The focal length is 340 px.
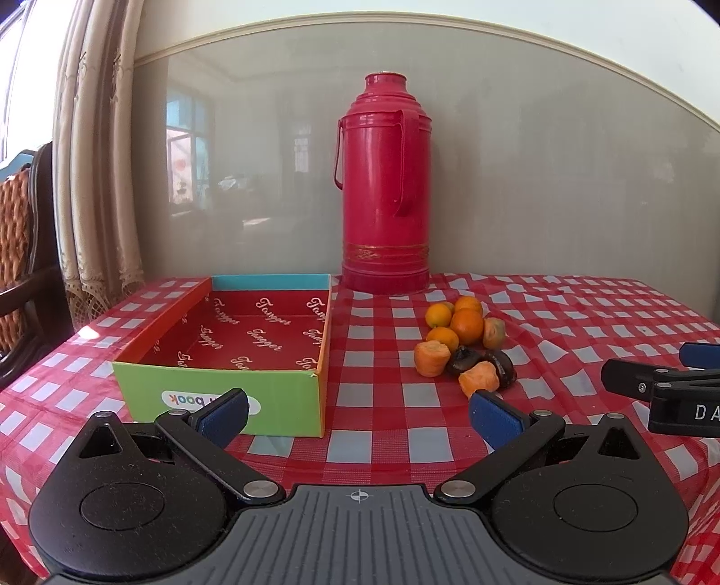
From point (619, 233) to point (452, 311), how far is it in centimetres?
59.0

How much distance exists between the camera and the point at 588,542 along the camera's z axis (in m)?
0.037

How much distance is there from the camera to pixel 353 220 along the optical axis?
517mm

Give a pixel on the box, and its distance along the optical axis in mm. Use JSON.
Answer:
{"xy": [289, 403], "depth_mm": 219}

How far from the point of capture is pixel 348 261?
547 mm

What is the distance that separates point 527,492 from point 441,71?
71.6 cm

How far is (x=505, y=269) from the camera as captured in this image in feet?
2.202

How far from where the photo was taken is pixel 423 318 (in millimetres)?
445

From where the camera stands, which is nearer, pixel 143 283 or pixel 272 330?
pixel 272 330

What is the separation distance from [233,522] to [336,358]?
11.75 inches

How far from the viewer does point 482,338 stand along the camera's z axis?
1.187 feet

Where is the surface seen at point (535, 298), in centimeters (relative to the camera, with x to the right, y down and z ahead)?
(29.0, -2.1, 50.3)

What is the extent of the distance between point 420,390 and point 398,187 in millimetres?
306

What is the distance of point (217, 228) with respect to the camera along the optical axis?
0.655m

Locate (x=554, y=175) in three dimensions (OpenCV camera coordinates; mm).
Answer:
(421, -293, 597)

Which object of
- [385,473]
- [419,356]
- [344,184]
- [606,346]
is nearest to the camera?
[385,473]

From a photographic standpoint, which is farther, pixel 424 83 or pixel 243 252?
pixel 243 252

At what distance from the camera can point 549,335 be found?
38.3 cm
